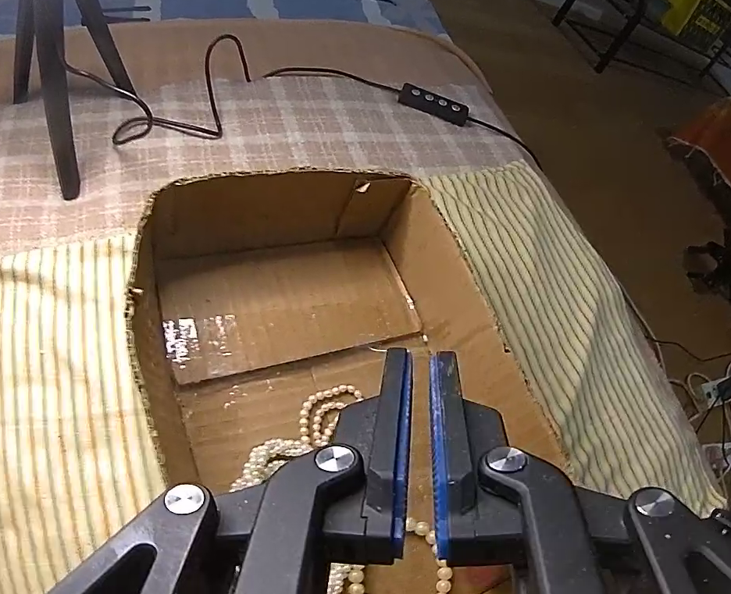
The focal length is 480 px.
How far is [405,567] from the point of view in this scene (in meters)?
0.226

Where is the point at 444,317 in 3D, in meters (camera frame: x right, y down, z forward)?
(0.047, 0.012, 0.286)

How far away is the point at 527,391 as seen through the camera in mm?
237

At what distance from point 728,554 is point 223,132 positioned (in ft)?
1.245

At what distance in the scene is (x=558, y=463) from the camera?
0.222 m

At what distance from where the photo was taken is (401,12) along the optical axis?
22.43 inches

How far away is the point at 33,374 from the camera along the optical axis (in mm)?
219

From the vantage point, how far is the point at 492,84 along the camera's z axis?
1.187 meters

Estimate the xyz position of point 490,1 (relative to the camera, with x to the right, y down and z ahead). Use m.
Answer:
(0.455, -1.118, 1.536)

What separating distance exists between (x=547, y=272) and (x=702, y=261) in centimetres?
100.2

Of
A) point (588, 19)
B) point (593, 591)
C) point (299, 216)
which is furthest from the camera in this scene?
point (588, 19)

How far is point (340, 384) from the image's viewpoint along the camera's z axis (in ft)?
0.886

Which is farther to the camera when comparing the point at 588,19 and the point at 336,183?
the point at 588,19

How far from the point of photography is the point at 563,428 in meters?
0.298

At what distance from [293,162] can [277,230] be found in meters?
0.087

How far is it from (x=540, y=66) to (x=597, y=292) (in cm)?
127.5

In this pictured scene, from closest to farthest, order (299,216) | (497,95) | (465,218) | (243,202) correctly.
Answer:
(243,202)
(299,216)
(465,218)
(497,95)

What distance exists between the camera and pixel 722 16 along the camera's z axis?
1.426 m

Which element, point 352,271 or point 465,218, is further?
point 465,218

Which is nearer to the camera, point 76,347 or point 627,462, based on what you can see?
point 76,347

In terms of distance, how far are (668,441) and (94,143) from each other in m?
0.501

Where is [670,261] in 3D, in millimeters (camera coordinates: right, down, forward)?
(747, -72, 1016)

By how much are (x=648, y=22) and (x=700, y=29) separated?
355 mm
